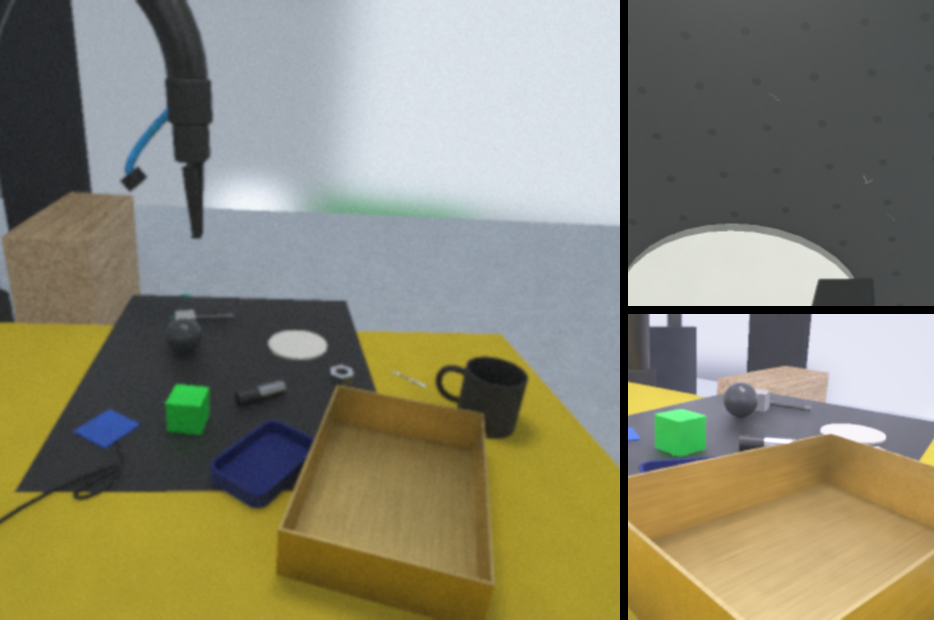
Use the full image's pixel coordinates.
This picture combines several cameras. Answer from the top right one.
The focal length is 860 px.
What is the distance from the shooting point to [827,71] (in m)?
0.28

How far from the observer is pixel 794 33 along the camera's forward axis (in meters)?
0.28

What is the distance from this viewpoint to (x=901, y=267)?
334 millimetres

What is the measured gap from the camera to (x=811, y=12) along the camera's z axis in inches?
10.62
